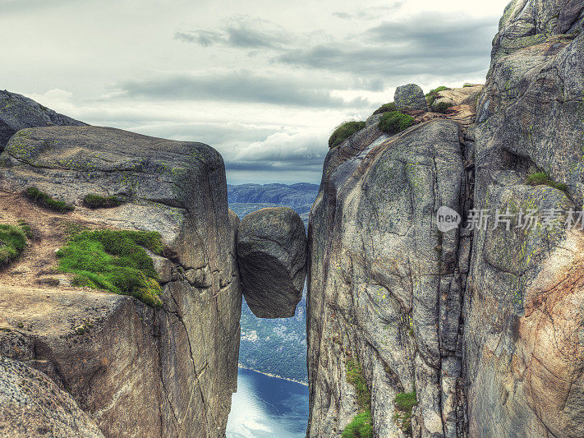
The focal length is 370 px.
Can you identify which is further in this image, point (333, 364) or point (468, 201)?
point (333, 364)

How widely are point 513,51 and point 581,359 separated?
17.5 metres

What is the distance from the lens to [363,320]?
22619 mm

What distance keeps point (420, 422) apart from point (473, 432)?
3.03 metres

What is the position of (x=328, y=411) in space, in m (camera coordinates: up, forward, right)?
(-12.83, 24.61, 2.41)

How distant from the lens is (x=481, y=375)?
1584 cm

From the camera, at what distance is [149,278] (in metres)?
16.8

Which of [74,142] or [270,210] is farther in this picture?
[270,210]

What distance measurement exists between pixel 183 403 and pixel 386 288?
12.7 metres

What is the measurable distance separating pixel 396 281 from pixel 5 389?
17.9 meters

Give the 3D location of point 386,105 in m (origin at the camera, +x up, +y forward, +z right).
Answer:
(9.82, 31.94, 8.18)

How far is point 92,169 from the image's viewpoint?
71.5 feet

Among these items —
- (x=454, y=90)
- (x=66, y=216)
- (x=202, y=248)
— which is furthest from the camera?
(x=454, y=90)

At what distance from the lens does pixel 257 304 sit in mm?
37170

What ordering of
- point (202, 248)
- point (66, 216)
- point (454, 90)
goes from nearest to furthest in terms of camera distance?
point (66, 216)
point (202, 248)
point (454, 90)

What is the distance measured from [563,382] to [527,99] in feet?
36.8

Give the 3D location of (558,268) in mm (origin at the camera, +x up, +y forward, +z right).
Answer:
(-1592, 11955, 8629)

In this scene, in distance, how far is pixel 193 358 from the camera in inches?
829

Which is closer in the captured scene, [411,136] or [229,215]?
[411,136]

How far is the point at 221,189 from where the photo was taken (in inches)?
1114

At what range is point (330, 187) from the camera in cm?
2869

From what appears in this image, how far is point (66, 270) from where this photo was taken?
578 inches

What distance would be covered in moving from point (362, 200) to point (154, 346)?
1472cm
